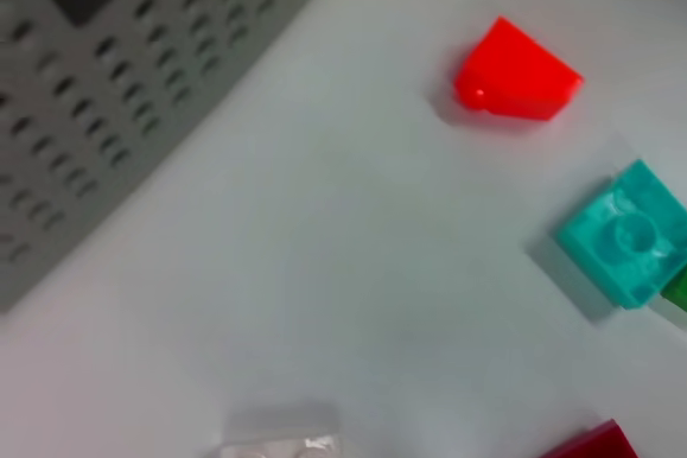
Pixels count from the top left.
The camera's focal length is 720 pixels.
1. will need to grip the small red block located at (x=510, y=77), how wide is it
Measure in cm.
3.1
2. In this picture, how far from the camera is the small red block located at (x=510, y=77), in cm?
21.1
